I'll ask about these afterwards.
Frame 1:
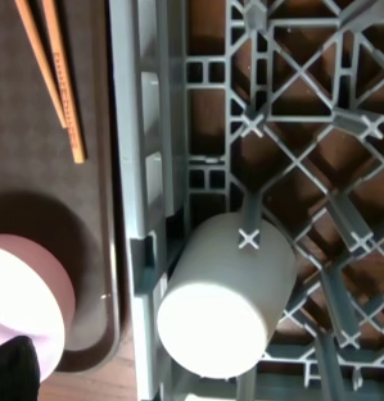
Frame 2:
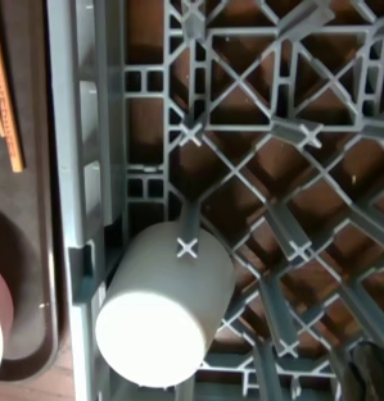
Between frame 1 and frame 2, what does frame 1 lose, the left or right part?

right

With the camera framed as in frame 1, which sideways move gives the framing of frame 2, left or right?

right

